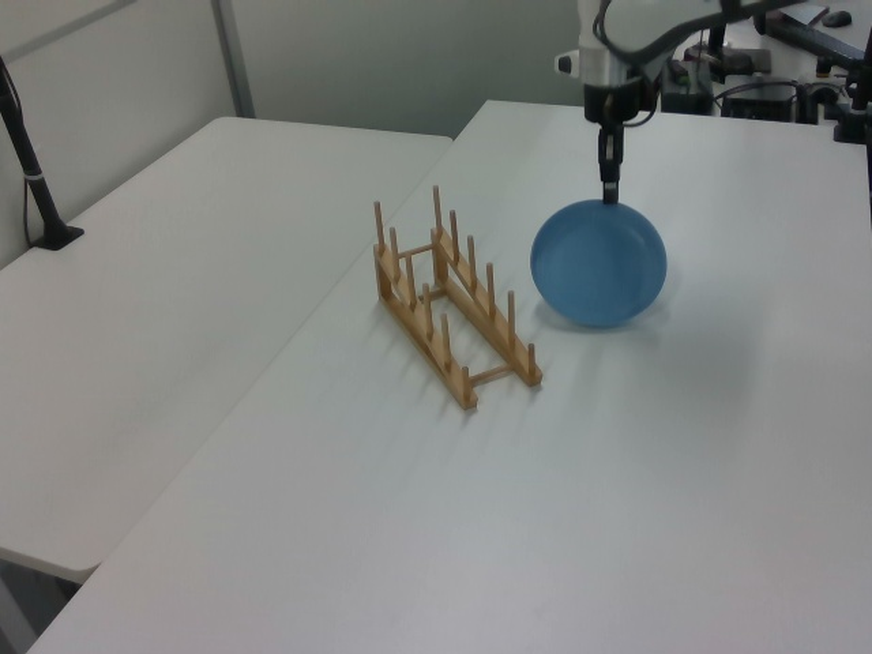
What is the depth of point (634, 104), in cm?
114.1
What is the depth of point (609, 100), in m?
1.13
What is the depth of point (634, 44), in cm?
97.1
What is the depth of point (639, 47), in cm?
97.1
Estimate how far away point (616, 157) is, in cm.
114.5
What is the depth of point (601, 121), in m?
1.15
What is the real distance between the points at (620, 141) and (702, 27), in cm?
25.5
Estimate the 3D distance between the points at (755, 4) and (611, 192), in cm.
37.0
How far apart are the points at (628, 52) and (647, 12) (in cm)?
5.1
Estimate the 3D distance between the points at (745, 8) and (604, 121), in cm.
27.5
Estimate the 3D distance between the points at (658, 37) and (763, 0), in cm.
11.7
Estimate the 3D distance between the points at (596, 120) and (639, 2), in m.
0.22
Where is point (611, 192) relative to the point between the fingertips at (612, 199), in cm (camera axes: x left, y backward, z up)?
0.7, 2.1, 0.7
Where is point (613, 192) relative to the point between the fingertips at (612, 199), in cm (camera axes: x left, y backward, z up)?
0.3, 2.2, 0.7
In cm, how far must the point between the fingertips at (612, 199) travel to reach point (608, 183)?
3.7
